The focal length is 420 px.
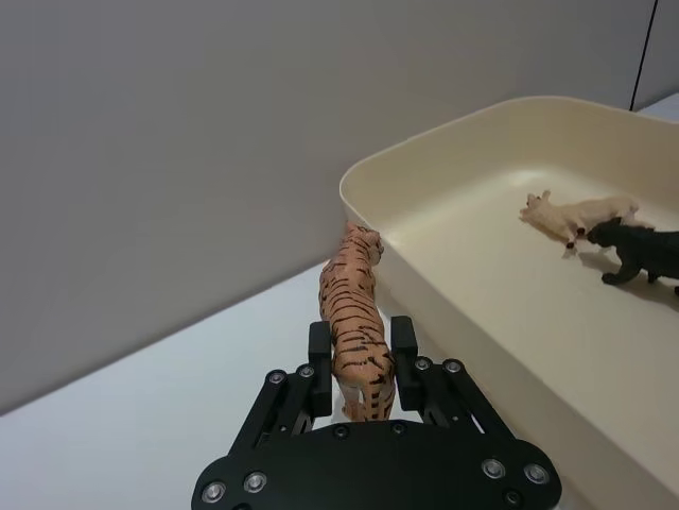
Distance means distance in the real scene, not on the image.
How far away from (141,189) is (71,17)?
0.334ft

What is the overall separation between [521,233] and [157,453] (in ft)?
1.047

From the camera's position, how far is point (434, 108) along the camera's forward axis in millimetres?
359

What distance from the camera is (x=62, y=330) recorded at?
0.979ft

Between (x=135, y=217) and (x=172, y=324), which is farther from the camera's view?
(x=172, y=324)

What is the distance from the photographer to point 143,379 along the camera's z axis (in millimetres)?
302

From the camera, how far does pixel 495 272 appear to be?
0.327 meters

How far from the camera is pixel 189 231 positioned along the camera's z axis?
30.9cm

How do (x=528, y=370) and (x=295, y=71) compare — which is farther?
(x=295, y=71)

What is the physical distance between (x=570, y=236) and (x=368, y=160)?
172mm

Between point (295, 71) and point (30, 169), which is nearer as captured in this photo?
point (30, 169)

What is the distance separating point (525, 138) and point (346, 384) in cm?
34.1

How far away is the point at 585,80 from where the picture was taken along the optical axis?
43.3 centimetres

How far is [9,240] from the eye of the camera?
0.828 feet

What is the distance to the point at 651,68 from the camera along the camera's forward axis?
18.65 inches

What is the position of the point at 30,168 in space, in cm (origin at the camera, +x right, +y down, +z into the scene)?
(-18.0, -4.7, 24.0)

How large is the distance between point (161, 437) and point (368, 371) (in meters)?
0.181

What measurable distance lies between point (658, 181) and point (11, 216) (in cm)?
45.8

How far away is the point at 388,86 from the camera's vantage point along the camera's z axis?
1.072ft

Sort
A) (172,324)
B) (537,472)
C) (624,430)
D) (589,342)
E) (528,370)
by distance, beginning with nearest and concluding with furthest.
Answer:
(537,472)
(528,370)
(624,430)
(589,342)
(172,324)

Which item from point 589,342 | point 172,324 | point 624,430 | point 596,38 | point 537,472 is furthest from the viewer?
point 596,38

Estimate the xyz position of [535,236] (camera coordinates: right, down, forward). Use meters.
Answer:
(0.164, -0.011, 0.354)

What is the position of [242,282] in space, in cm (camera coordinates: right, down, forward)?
(-8.4, 2.8, 35.6)
